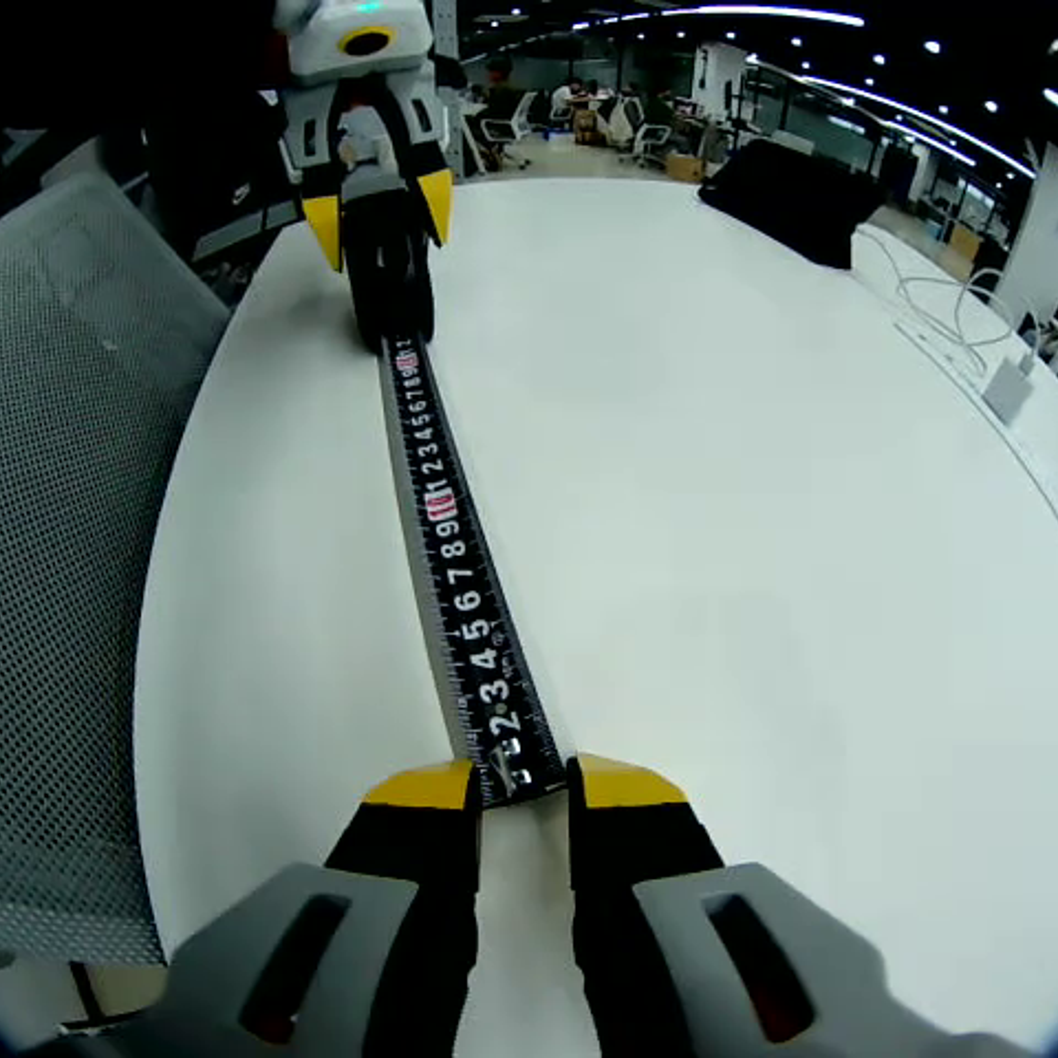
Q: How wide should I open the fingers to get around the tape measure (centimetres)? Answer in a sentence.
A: The width of the tape measure is 2.7 cm.
